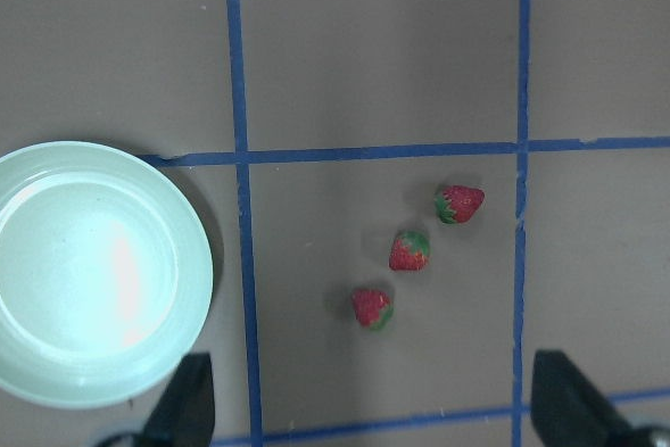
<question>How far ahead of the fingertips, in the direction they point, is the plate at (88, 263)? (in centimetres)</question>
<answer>about 24.6 centimetres</answer>
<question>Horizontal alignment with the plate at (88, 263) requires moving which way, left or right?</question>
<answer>left</answer>
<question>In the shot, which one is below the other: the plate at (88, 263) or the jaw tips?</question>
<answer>the jaw tips</answer>
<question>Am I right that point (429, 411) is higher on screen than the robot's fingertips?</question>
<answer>no</answer>
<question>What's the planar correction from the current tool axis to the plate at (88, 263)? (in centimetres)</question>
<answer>left by 20.7 centimetres, then down by 3.5 centimetres</answer>
